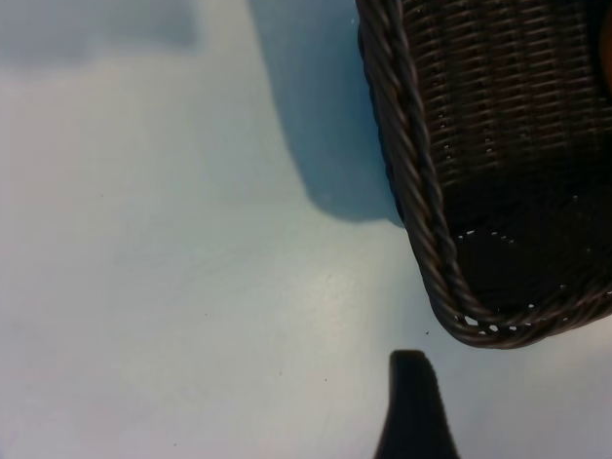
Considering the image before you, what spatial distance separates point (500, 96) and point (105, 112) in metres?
0.209

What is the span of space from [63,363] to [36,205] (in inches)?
3.47

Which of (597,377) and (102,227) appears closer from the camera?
(102,227)

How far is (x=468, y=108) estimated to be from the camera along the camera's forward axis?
275 mm

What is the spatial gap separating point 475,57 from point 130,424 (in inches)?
11.10

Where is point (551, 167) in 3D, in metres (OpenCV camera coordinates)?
(0.145, -0.037, 0.297)

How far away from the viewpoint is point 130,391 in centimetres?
29.0

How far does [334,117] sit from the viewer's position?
27.7cm

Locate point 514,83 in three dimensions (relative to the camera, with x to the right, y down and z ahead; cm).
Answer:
(11.6, -8.2, 28.0)

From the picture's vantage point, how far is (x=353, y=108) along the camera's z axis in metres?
0.279

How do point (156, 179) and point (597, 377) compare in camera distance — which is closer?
point (156, 179)

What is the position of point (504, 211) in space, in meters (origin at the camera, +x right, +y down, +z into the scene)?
(0.114, -0.010, 0.290)

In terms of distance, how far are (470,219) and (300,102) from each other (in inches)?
4.60

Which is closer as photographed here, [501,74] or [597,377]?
[501,74]

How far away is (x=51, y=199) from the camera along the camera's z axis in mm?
252

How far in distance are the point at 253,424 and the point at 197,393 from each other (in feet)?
0.140

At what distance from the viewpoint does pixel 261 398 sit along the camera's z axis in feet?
1.027

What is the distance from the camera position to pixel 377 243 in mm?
305

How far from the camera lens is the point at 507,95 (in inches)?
11.04

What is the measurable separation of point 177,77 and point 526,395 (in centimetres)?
31.6

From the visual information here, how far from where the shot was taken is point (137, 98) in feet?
0.819
